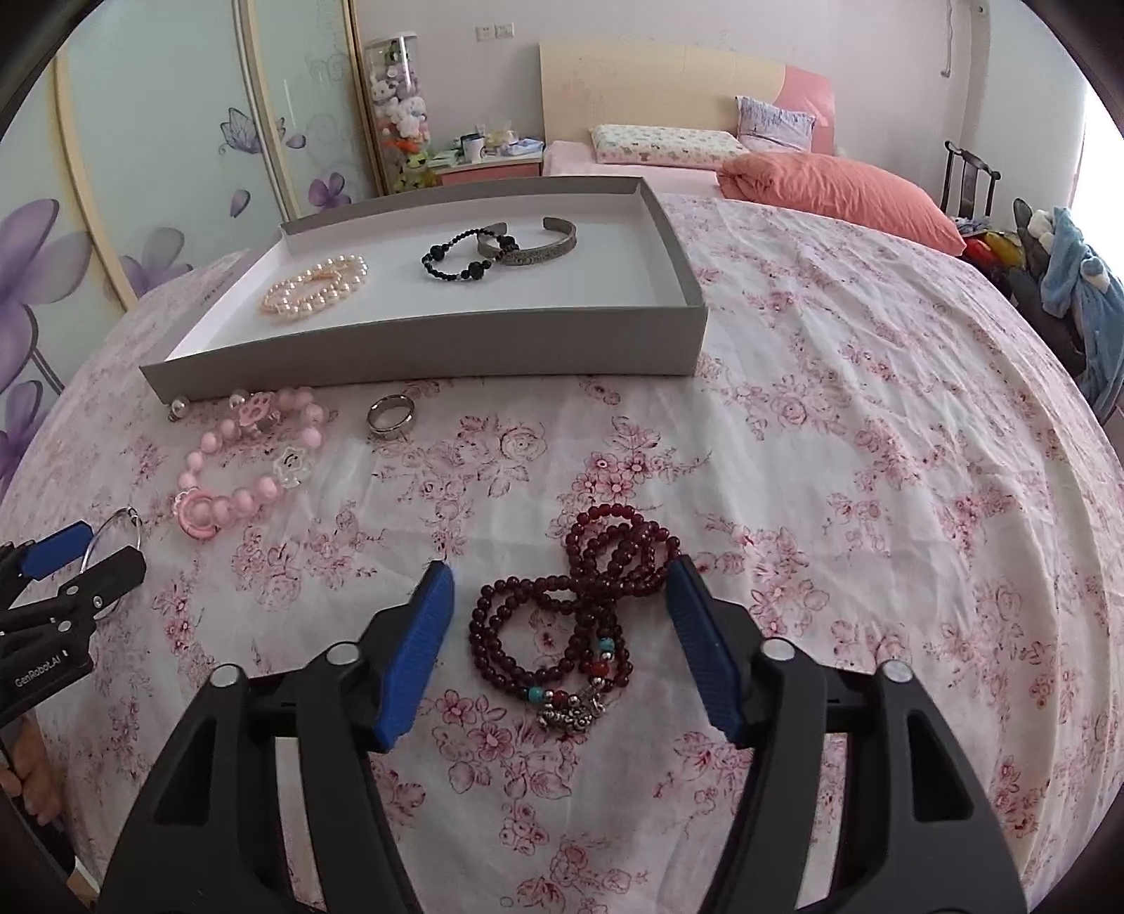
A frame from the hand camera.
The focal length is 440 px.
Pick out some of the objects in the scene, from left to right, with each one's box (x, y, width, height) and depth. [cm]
1. gray white tray: [142, 176, 565, 226], 21.5 cm
2. pink bead bracelet: [174, 387, 152, 154], 13.4 cm
3. white pearl bracelet: [261, 255, 106, 64], 25.6 cm
4. silver ring: [367, 394, 48, 46], 17.4 cm
5. black bead bracelet: [421, 228, 97, 53], 23.4 cm
6. dark red bead bracelet: [469, 504, 211, 229], 12.9 cm
7. silver cuff bracelet: [477, 217, 100, 49], 24.7 cm
8. floral pillow: [592, 124, 153, 46], 132.9 cm
9. coral pillow: [718, 153, 247, 104], 77.6 cm
10. floral pillow: [736, 96, 80, 56], 138.8 cm

